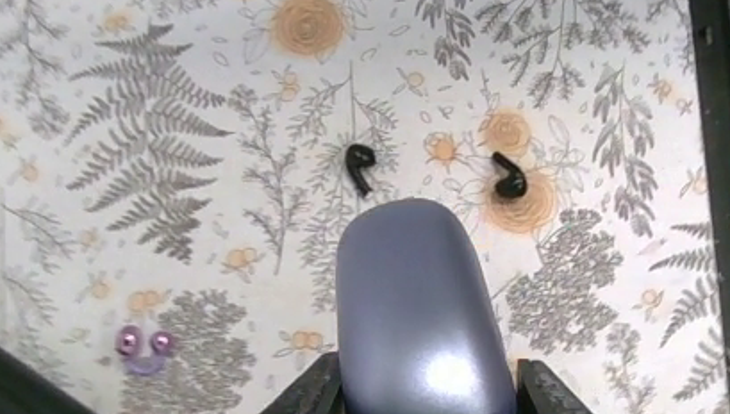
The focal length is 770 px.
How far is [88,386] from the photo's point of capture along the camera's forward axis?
432 millimetres

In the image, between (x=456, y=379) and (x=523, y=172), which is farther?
(x=523, y=172)

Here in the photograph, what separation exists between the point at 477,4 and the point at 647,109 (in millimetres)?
123

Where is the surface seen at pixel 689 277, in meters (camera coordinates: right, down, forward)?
(0.180, 0.039, 0.408)

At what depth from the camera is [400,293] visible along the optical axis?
0.125 metres

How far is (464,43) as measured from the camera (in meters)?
0.475

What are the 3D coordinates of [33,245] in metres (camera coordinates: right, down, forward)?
(-0.191, 0.024, 0.466)

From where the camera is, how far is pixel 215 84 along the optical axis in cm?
48.7

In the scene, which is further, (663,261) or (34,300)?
(34,300)

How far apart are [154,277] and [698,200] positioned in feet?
1.027

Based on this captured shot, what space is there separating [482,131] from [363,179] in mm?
76

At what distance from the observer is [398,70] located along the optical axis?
474 mm

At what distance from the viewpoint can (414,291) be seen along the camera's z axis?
4.91 inches

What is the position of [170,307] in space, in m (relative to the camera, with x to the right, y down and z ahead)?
(-0.108, 0.058, 0.442)

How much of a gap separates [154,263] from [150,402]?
7.9 cm

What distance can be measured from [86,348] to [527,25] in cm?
32.0

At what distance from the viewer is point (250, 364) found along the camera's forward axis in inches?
16.69

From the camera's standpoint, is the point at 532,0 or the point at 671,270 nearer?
the point at 671,270

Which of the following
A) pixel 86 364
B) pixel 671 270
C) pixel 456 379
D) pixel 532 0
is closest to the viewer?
pixel 456 379

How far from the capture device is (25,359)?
443 mm

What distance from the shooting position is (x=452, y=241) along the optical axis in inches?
5.34

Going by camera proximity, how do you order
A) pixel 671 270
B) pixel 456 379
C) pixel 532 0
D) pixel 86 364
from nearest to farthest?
pixel 456 379 → pixel 671 270 → pixel 86 364 → pixel 532 0
